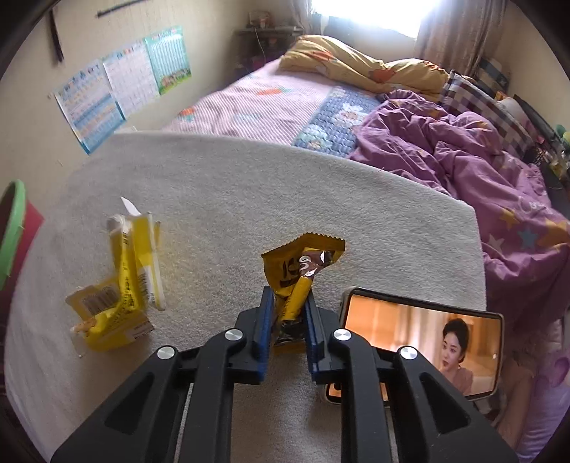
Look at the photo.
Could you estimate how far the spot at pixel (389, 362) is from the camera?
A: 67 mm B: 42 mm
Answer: A
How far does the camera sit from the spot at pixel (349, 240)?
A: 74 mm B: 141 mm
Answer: B
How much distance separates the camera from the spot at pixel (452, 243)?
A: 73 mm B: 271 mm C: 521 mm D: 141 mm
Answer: D
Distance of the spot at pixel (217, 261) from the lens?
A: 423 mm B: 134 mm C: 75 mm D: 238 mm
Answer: B
